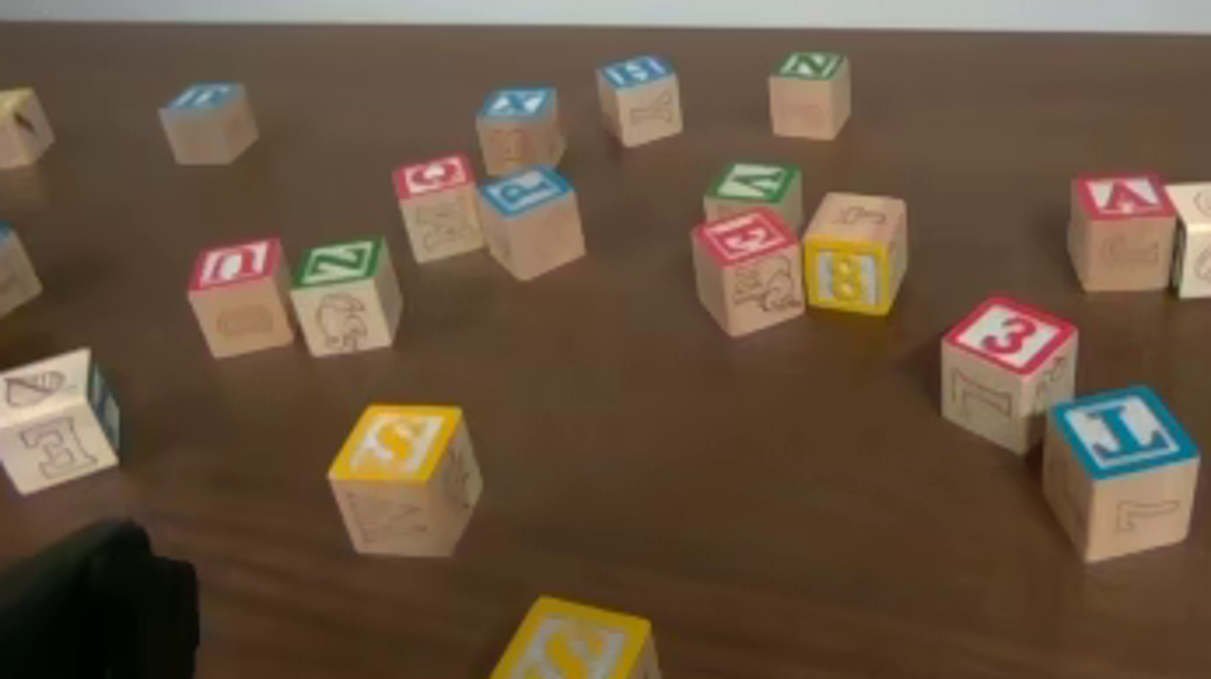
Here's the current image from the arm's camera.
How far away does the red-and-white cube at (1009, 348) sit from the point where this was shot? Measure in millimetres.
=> Approx. 337 mm.
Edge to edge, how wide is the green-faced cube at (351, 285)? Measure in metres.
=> Approx. 0.035 m.
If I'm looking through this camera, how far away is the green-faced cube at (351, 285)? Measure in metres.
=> Approx. 0.405 m.
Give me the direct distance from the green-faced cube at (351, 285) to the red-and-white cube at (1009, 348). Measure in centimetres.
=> Approx. 22.9 cm.
